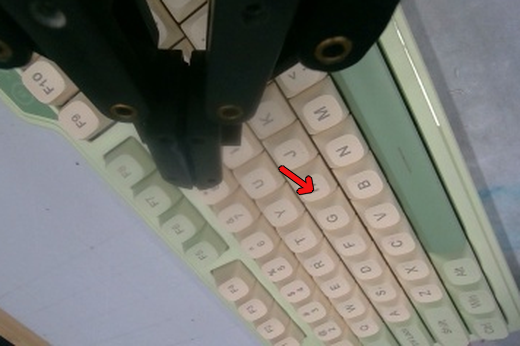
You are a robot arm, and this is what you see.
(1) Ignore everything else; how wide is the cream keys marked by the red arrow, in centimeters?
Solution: 1.6cm
